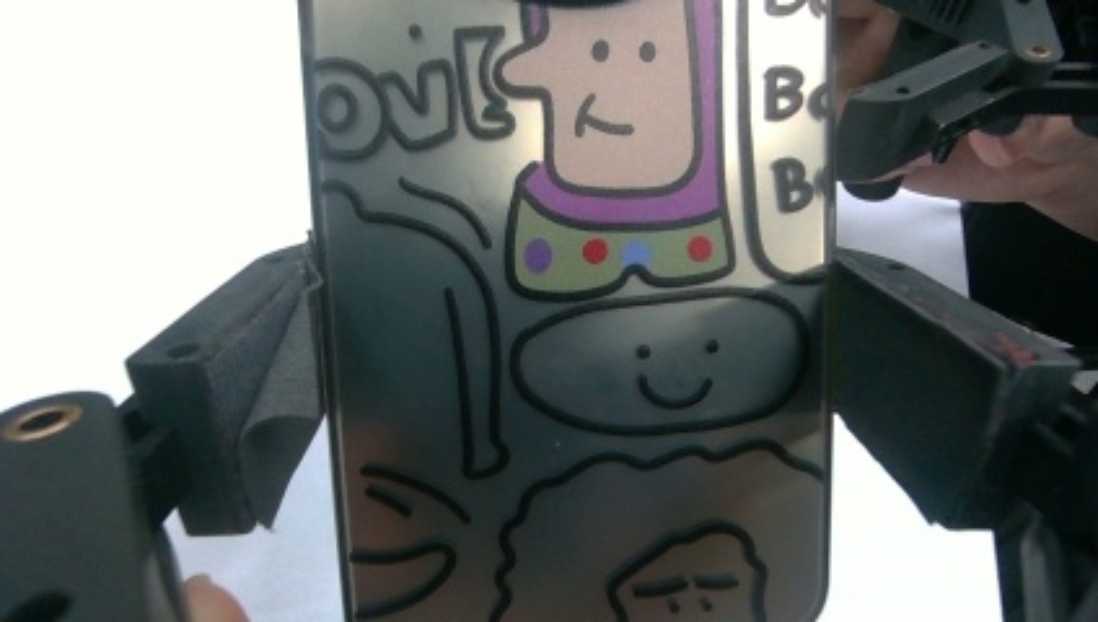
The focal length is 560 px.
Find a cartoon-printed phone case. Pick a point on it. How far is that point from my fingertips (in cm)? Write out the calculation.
Where the fingertips would meet: at (574, 287), depth ≈ 10.8 cm
Cartoon-printed phone case: at (571, 149), depth ≈ 7.9 cm
Ahead = object depth − fingertip depth = 7.9 − 10.8 = -2.9 cm
Right of the fingertips ≈ -0.2 cm
Down from the fingertips ≈ -1.8 cm
Straight-line distance = √(ahead² + right² + down²) = √((-2.9)² + (-0.2)² + (-1.8)²) = 3.4 cm
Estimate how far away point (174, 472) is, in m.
0.065
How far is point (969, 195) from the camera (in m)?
0.237
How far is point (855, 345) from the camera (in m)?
0.082
